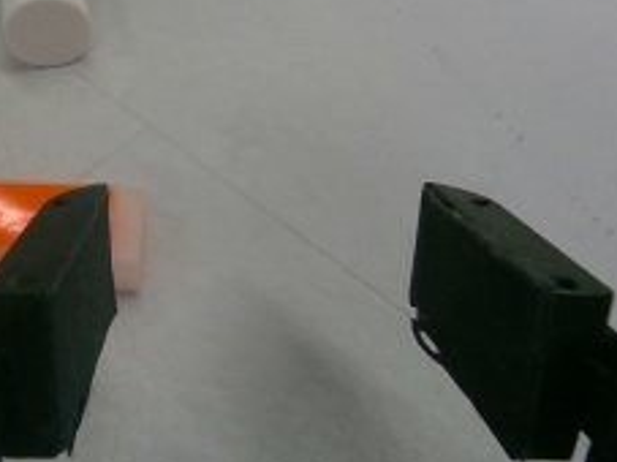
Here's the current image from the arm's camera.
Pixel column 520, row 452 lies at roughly 7.9 cm from the camera.
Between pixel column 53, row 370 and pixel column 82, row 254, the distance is 1.7 cm.
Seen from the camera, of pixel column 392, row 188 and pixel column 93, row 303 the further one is pixel column 392, row 188.
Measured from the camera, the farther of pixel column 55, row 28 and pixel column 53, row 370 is pixel column 55, row 28.
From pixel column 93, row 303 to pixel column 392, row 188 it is 10.1 cm.
